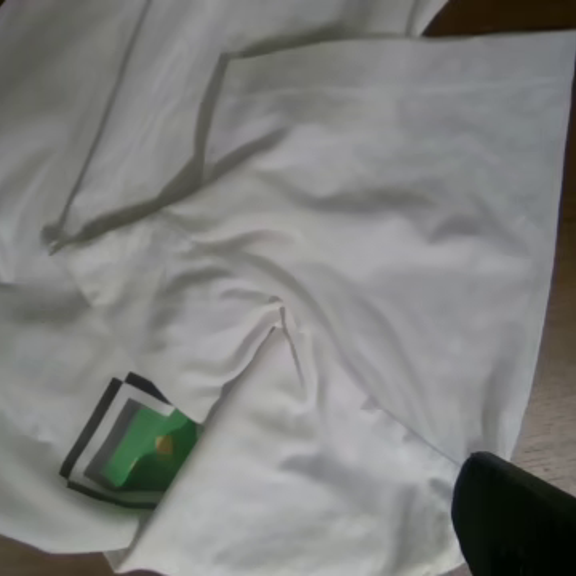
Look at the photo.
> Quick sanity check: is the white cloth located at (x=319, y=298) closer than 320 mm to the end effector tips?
yep
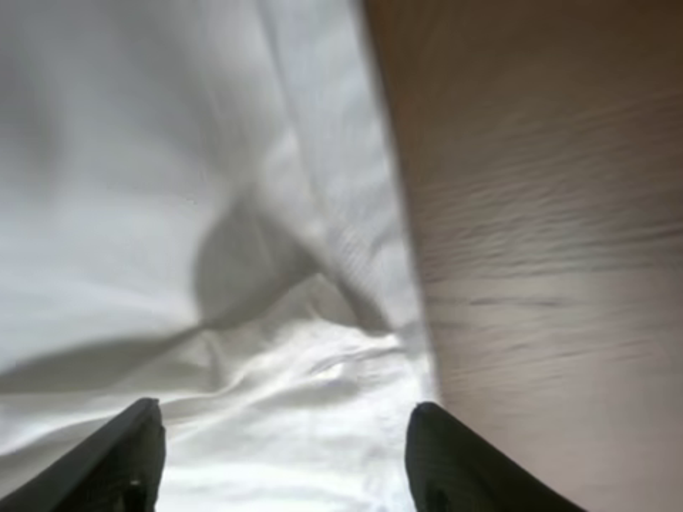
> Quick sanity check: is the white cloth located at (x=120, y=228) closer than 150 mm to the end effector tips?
yep
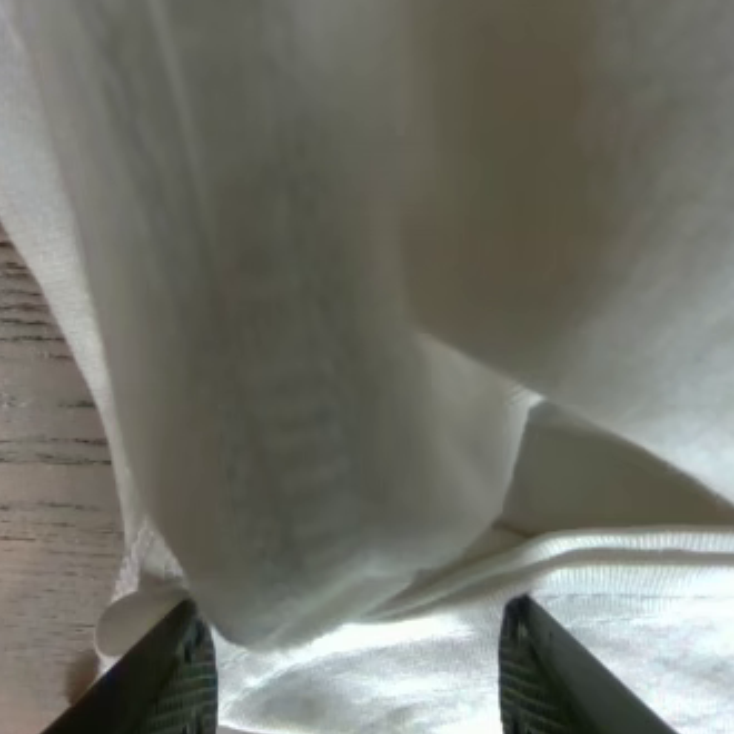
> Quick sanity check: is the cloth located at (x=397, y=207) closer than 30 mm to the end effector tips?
nope
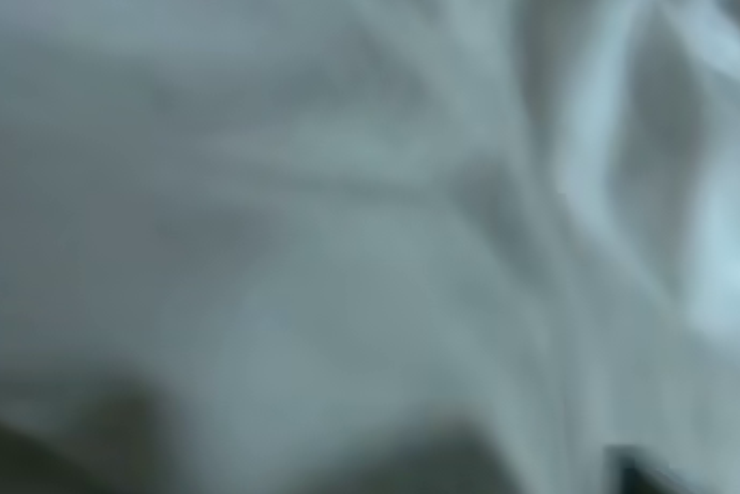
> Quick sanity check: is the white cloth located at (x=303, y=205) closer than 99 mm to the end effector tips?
yep
